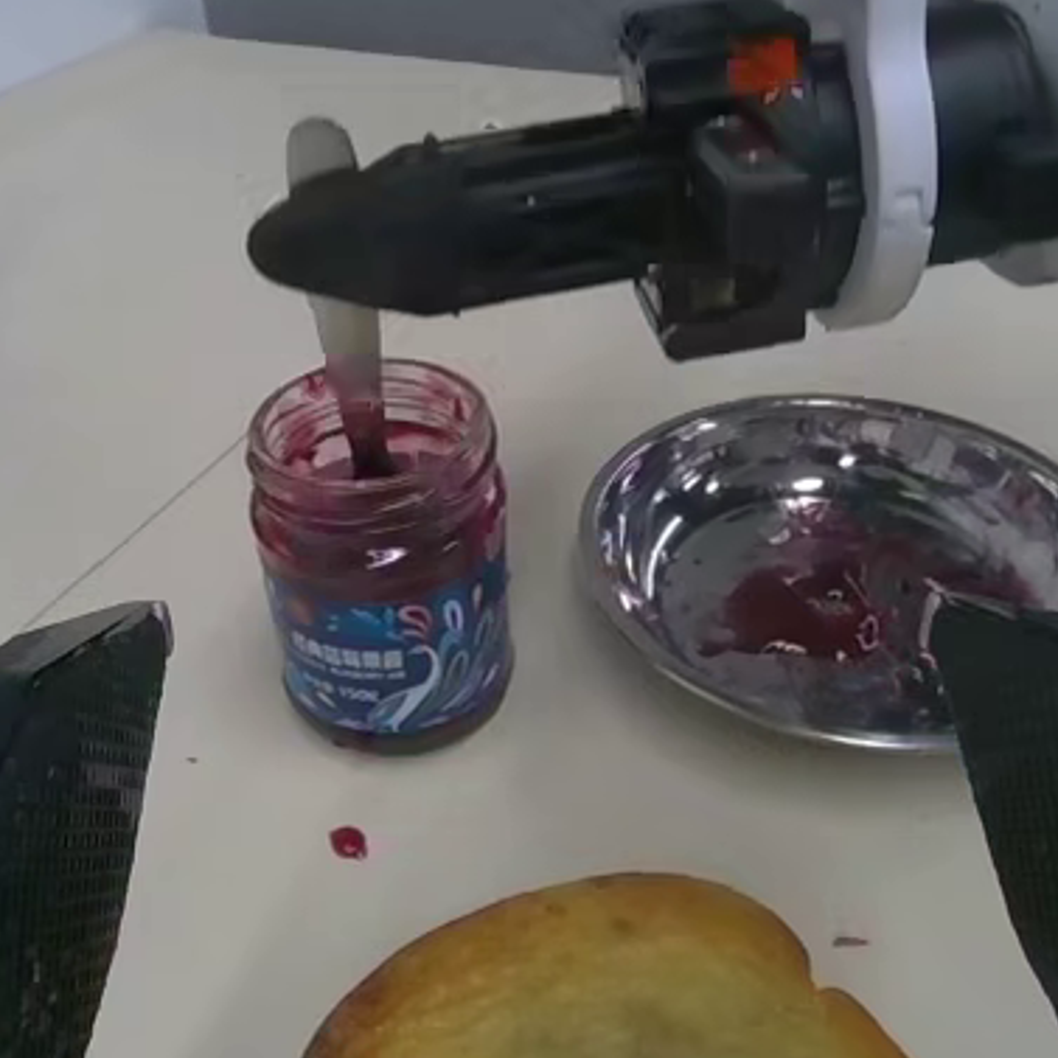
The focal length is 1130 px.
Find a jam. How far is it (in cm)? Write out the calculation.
Location: (388, 582)
Edge pixels: (261, 562), (503, 550)
Span in pixels = √((503 − 261)² + (562 − 550)²) = 242 px
Physical span ≈ 5.1 cm
Distance = focal length × physical span / span in pixels = 1130 × 5.1 / 242 = 23.8 cm
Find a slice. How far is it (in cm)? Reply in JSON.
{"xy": [618, 1039], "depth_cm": 19.1}
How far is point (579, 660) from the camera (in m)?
0.287
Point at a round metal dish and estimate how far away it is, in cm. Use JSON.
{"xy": [761, 492], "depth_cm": 32.4}
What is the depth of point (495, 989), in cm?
19.9
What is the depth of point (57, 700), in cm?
7.7
